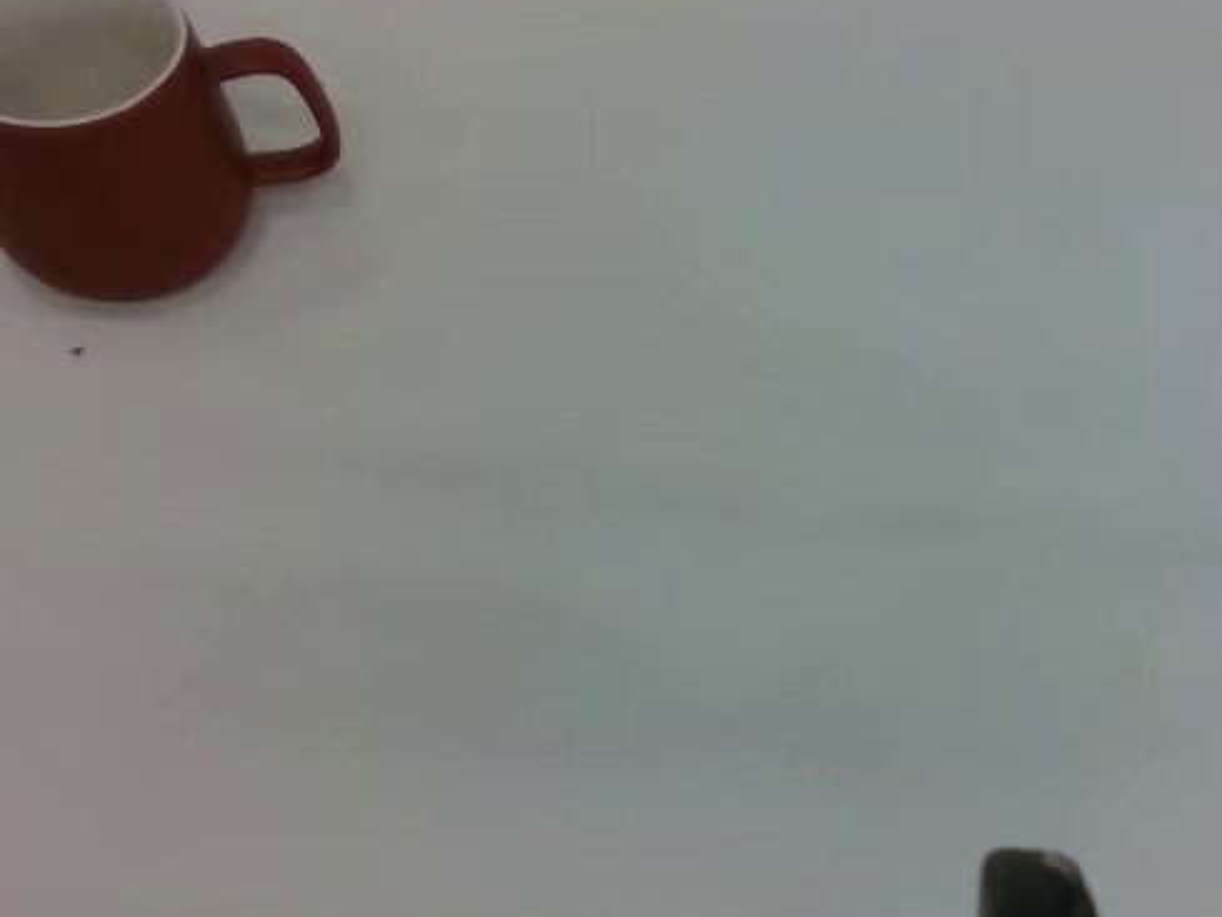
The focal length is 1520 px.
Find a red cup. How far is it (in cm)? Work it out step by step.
Location: (131, 176)
Endpoints: (169, 1), (169, 291)
Span in the image = 291 − 1 = 290 px
Physical span ≈ 9.9 cm
Distance = focal length × physical span ÷ span in the image = 1520 × 9.9 ÷ 290 = 51.9 cm
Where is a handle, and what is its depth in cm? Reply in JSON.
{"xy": [241, 58], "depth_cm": 53.4}
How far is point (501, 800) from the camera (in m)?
0.475
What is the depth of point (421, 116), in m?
0.616
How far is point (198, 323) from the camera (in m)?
0.557
